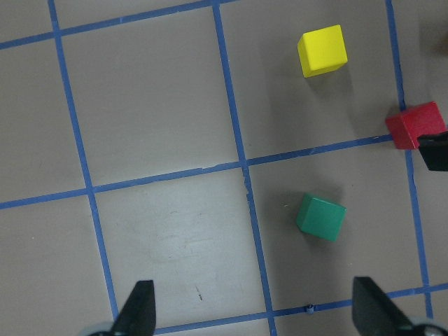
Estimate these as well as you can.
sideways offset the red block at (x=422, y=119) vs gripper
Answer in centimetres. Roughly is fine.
It comes to 24 cm right.
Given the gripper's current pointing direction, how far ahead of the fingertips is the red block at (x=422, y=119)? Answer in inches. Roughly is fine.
Something like 11 in.
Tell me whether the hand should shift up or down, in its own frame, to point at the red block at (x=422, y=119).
Shift up.
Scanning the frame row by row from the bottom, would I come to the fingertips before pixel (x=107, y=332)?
No.
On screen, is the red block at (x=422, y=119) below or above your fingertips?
In the picture, the red block at (x=422, y=119) is above the fingertips.
